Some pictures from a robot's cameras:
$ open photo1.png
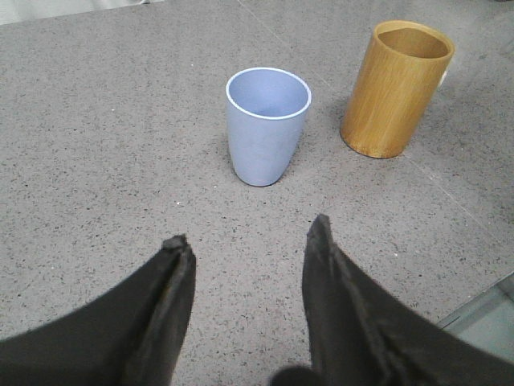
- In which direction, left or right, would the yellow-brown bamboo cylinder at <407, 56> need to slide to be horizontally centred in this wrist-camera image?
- left
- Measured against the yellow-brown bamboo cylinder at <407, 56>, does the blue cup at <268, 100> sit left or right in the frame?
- left
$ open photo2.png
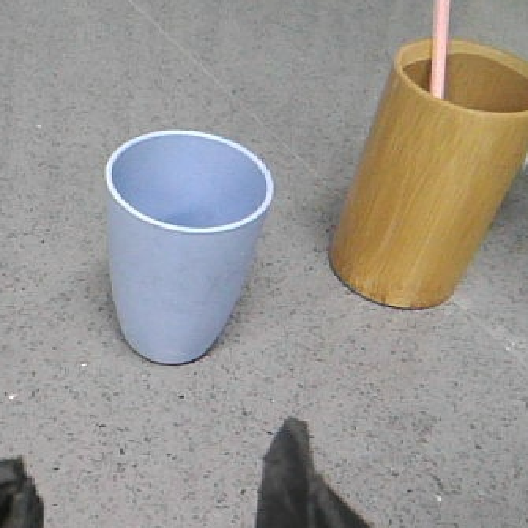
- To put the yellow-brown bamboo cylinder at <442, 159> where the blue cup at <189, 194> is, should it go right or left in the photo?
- left
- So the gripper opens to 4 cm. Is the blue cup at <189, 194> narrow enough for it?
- no
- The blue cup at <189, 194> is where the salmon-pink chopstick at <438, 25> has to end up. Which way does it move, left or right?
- left
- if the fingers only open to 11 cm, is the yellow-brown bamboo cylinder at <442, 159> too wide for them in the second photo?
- no
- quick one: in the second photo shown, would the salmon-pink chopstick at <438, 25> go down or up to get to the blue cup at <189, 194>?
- down
